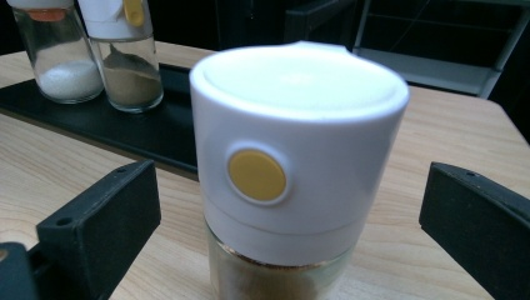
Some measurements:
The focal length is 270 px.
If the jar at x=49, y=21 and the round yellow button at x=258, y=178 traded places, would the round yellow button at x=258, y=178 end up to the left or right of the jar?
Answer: left
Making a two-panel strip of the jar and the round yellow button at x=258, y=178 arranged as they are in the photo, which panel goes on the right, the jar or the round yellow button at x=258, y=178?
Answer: the round yellow button
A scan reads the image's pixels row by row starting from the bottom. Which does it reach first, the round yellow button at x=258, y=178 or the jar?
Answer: the round yellow button
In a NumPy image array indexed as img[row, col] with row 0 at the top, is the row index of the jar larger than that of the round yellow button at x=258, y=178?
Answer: no
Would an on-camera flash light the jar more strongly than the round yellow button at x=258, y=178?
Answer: no
